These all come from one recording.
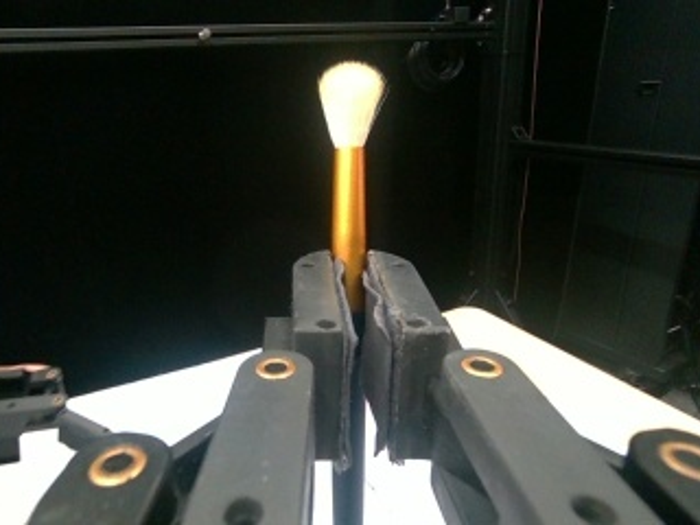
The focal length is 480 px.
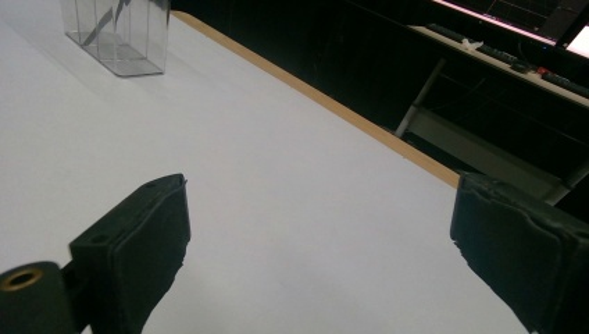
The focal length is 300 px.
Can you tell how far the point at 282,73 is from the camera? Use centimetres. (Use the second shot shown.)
58

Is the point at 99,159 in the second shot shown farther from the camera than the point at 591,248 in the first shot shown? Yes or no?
No.

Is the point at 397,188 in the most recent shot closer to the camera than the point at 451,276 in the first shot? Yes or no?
Yes.

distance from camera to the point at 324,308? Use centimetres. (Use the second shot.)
20

